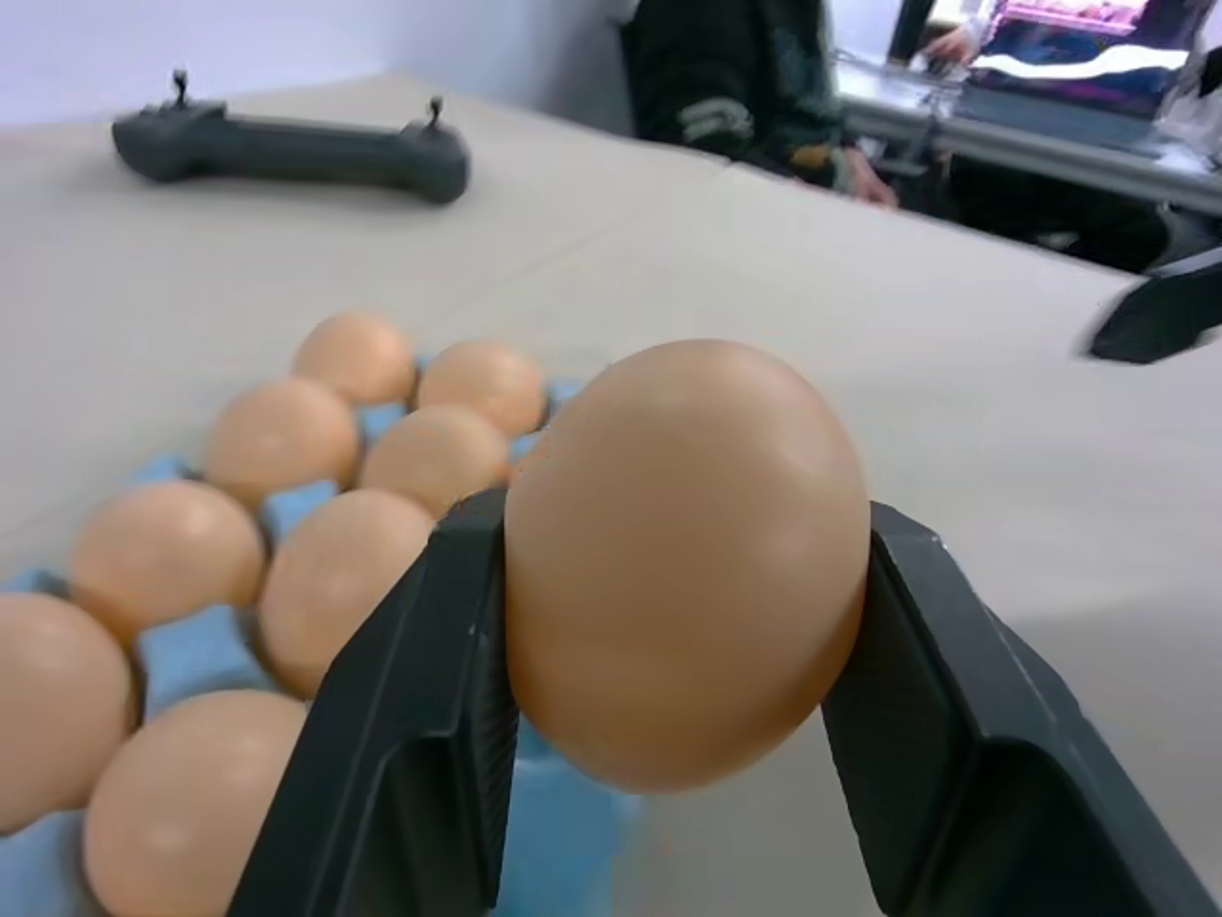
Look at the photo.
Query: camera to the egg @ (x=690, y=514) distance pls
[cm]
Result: 7.4
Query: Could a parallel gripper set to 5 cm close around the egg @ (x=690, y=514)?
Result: yes
